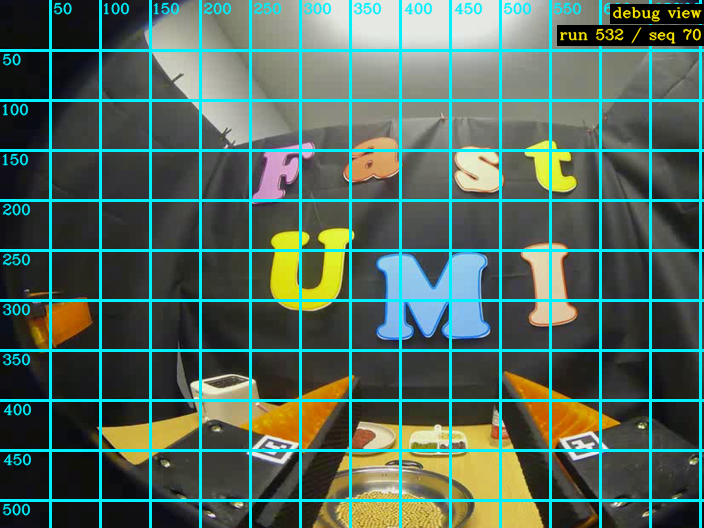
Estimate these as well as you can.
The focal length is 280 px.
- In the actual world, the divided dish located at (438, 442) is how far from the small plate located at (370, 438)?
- 19.4cm.
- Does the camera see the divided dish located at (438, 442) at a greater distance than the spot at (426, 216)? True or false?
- False.
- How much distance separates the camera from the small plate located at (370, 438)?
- 63.9cm.
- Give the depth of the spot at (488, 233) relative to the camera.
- 80.5cm.
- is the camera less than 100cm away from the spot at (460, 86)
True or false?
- False.
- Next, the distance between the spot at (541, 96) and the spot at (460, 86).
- 81.5cm.
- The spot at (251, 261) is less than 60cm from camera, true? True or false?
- False.
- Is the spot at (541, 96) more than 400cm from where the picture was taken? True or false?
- False.
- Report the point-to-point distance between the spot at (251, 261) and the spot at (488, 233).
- 89.9cm.
